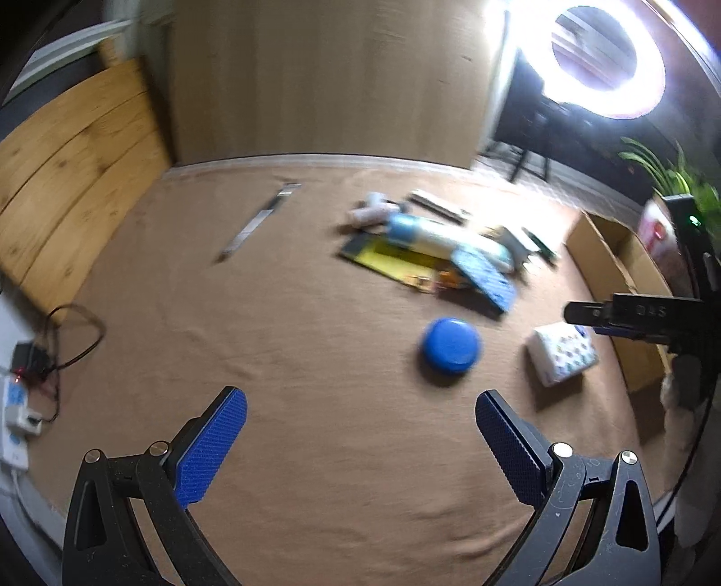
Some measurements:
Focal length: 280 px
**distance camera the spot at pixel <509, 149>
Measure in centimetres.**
Around 50.1 cm

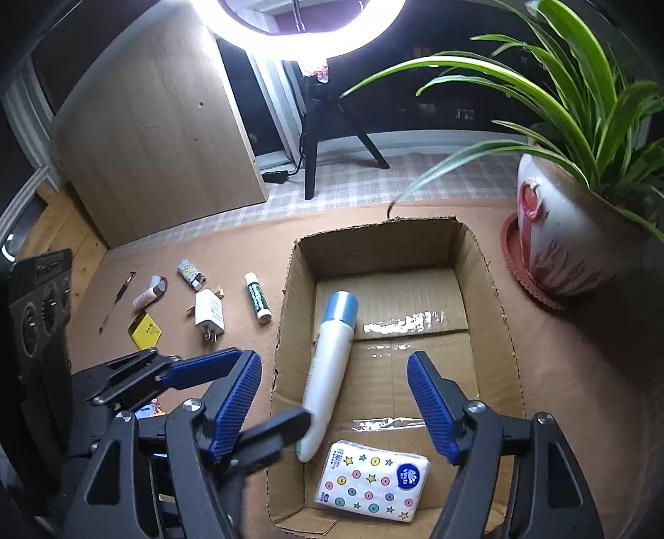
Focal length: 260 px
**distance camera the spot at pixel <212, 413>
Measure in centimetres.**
Around 6.9 cm

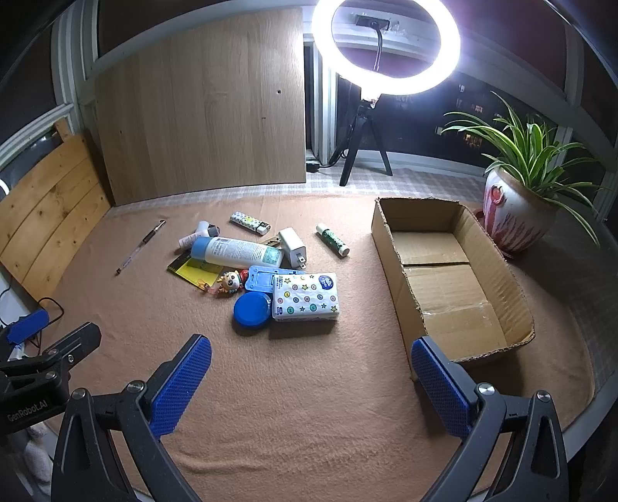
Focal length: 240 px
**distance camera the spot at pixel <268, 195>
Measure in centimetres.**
Around 46.6 cm

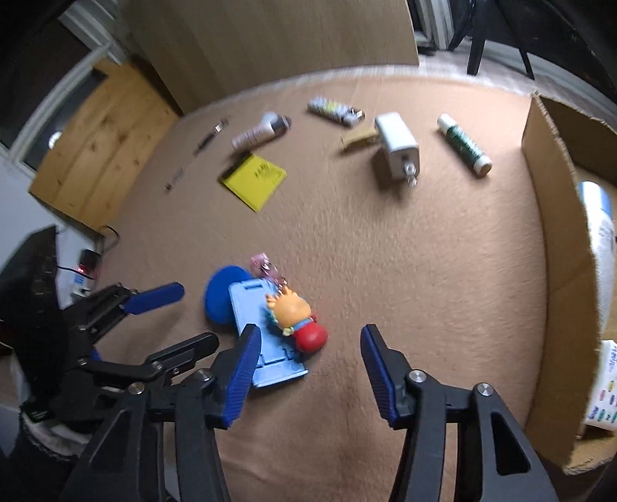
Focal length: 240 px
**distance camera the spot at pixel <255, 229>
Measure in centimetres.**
Around 21.3 cm

